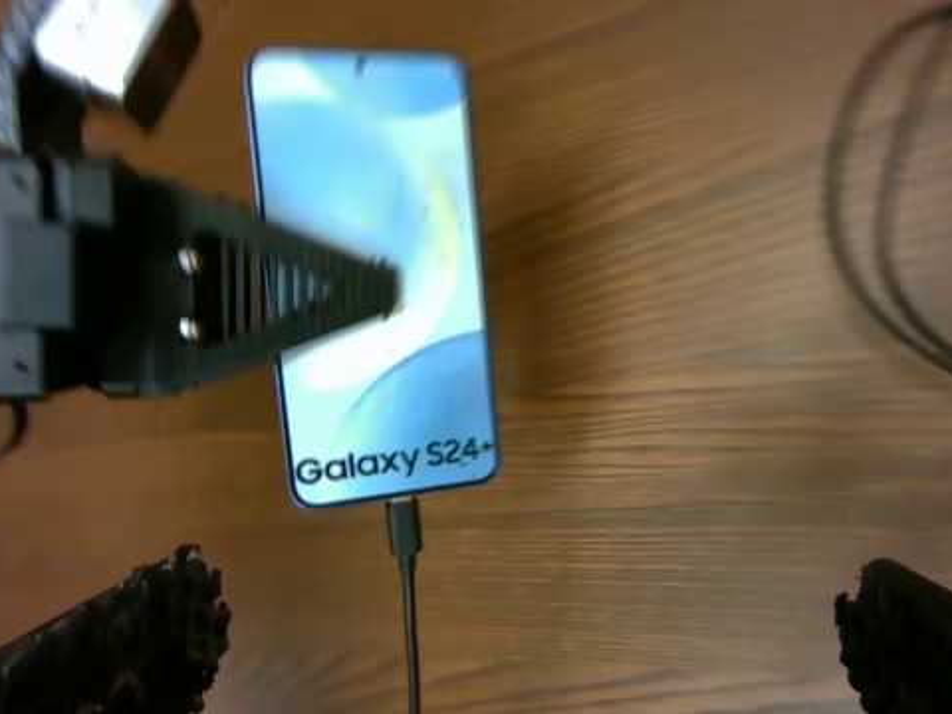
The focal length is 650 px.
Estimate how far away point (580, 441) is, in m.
0.381
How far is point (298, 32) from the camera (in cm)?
47.3
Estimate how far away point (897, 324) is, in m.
0.319
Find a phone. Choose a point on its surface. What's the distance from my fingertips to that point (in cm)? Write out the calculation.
Where the fingertips would meet: pixel (544, 590), depth ≈ 9.5 cm
Phone: pixel (356, 112), depth ≈ 23.2 cm
Forward = object depth - fingertip depth = 23.2 - 9.5 = 13.7 cm
Right of the fingertips ≈ -6.8 cm
Down from the fingertips ≈ -12.2 cm
Distance = √(forward² + right² + down²) = √(13.7² + (-6.8)² + (-12.2)²) = 19.6 cm
